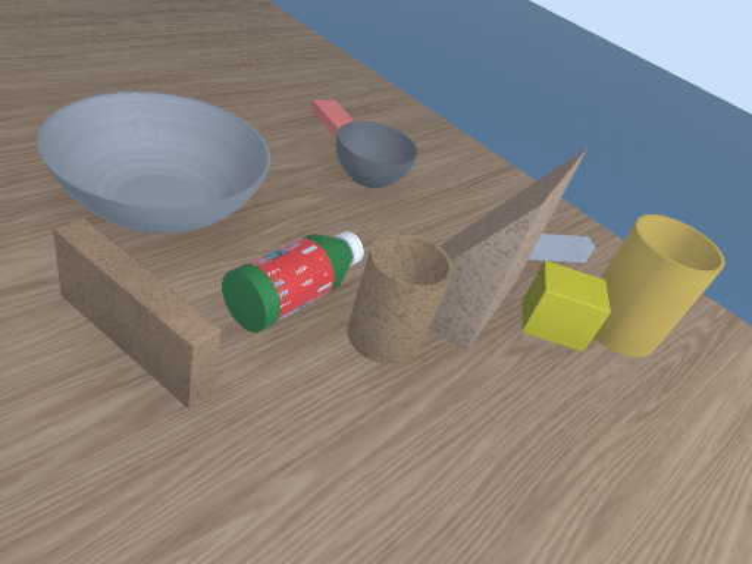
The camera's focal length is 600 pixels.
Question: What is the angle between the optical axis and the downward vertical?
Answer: 50 deg

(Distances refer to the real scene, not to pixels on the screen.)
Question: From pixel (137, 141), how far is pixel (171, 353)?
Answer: 11.5 in

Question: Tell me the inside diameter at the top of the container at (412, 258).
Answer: 2.3 in

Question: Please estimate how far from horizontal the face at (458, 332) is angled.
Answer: 90 deg

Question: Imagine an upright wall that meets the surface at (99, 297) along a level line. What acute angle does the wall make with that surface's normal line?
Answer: 90 deg

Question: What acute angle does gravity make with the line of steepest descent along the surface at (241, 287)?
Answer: 0 deg

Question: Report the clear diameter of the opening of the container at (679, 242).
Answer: 2.9 in

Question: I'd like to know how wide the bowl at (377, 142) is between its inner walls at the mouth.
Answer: 3.5 in

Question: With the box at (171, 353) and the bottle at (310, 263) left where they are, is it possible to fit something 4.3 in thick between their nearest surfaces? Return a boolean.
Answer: false

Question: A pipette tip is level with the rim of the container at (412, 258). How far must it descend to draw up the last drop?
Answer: 3.2 in

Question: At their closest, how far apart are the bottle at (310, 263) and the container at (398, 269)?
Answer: 0.8 in

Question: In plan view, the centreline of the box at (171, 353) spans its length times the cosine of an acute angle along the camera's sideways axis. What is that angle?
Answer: 37 deg

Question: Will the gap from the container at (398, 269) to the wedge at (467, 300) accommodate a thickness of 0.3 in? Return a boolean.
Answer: false

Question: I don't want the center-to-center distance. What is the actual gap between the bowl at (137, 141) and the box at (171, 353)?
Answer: 1.1 in

